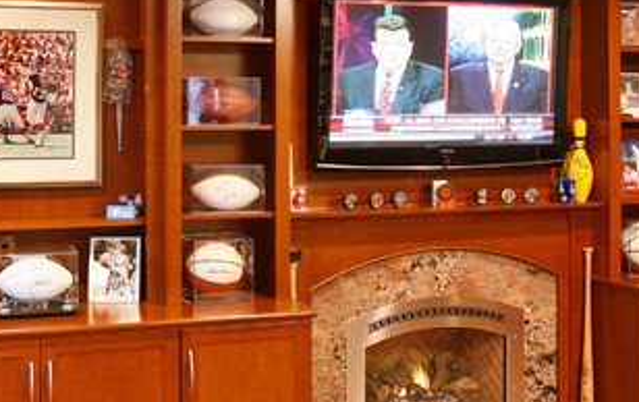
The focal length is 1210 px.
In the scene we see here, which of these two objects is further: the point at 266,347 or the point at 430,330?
the point at 430,330

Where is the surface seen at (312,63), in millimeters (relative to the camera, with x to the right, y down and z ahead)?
(-29, -575, 5051)

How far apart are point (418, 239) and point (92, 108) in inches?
58.4

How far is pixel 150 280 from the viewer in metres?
4.71

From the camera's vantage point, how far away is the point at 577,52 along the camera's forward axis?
5.42 m

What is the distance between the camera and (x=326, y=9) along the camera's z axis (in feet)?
16.0

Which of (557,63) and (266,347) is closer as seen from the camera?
(266,347)

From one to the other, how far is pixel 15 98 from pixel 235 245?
1.01 m

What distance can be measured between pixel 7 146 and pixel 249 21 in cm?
104

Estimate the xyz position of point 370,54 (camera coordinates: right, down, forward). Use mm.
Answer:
(211, -603, 4995)

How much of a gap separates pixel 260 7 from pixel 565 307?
77.2 inches

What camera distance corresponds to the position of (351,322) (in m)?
5.09

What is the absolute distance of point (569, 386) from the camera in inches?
215

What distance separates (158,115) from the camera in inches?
184

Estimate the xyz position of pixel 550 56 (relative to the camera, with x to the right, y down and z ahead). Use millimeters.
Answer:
(1015, -632, 5288)

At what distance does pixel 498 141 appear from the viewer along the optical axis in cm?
523

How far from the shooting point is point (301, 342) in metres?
4.52

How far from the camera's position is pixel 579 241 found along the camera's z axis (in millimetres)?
5437

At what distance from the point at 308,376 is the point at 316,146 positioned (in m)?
0.99

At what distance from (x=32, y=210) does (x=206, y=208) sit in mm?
669

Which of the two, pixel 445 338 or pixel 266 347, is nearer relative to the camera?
pixel 266 347
